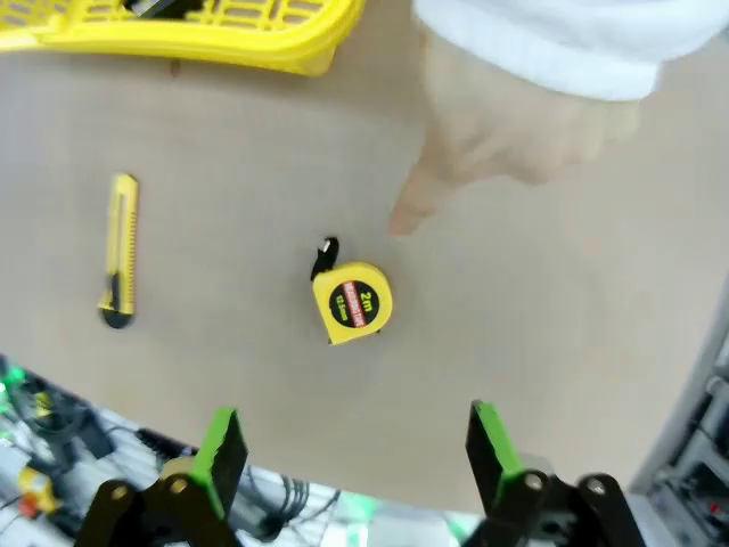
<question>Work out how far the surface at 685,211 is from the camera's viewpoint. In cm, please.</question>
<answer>roughly 28.2cm</answer>
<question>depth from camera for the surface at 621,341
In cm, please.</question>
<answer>roughly 32.5cm</answer>
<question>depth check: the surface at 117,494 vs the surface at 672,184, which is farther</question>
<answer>the surface at 672,184</answer>
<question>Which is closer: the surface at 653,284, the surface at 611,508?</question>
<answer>the surface at 611,508</answer>
